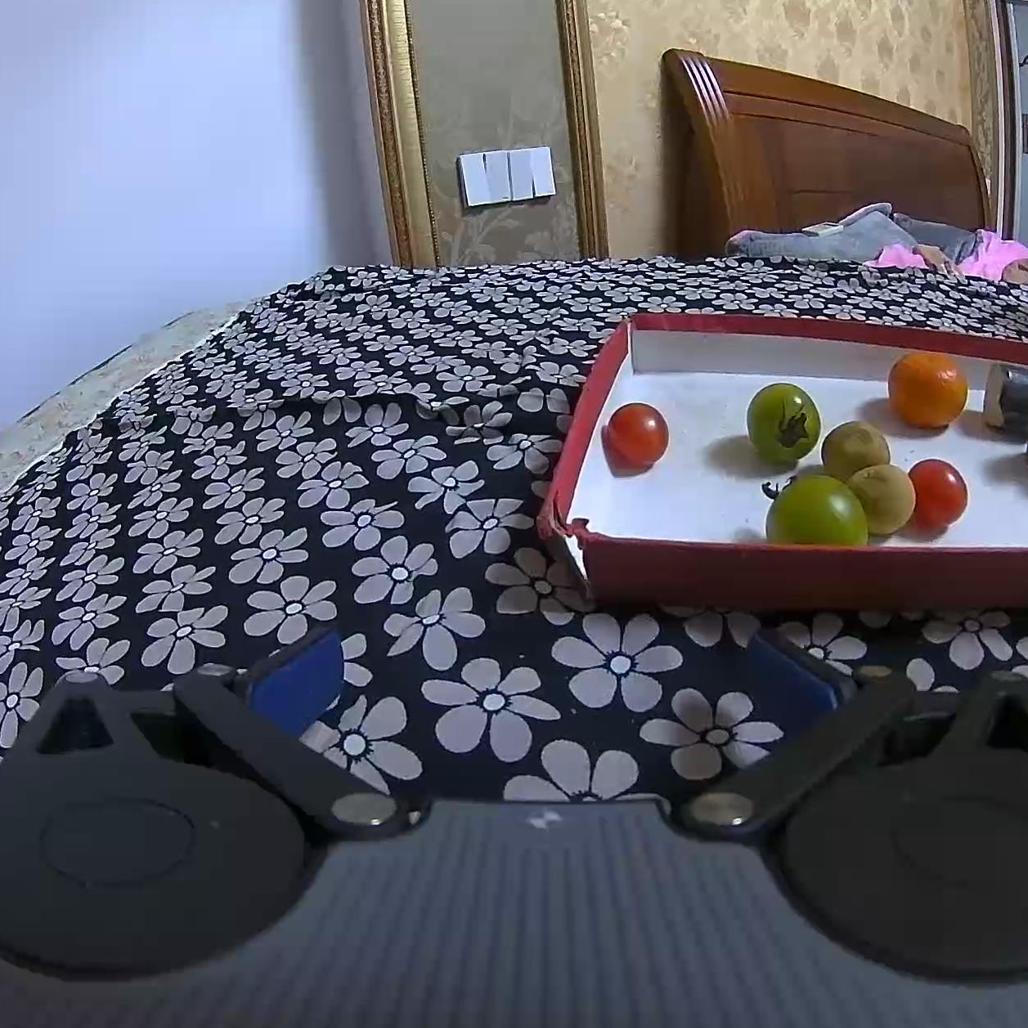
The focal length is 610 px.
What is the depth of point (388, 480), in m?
0.274
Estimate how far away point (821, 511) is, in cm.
18.1
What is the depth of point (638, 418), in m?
0.254
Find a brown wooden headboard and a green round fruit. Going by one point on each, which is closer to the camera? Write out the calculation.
Brown wooden headboard: at (778, 150), depth ≈ 115.6 cm
Green round fruit: at (783, 424), depth ≈ 23.7 cm
Comparison: 23.7 < 115.6
Closer: green round fruit
